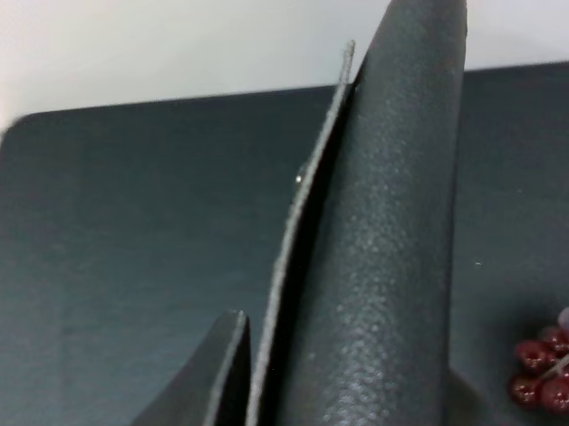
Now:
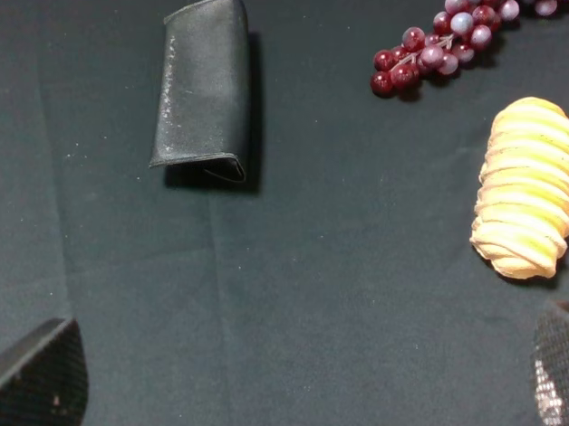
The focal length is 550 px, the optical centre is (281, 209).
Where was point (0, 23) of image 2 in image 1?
[32, 223]
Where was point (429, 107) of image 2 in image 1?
out of view
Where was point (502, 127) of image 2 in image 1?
out of view
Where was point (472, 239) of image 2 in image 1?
out of view
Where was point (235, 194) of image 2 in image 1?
out of view
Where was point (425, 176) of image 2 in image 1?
out of view
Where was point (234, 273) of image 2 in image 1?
out of view
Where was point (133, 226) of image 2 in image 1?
out of view
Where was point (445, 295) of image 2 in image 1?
out of view
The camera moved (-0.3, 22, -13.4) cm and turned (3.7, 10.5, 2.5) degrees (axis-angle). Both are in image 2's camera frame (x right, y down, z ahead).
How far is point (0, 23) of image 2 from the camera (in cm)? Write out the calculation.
Match in image 1: (32, 223)
Lens distortion: small
Corrected for the turn = (32, 223) rotated by (-3.7, -10.5, -2.5) degrees = (-102, 277)
Parallax in y = 277 - 23 = 254 px
Pixels from centre = 277 - 209 = 68 px
Depth = (focal length * move down - pixels from centre * move ahead) / parallax = (550 * 22 - 68 * (-13.4)) / 254 = (12100 - (-911.2)) / 254 = 13011.2 / 254 = 51.2 cm
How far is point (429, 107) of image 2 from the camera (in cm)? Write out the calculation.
Match in image 1: out of view, so can't triangulate
Estimated depth ≈ 45.8 cm
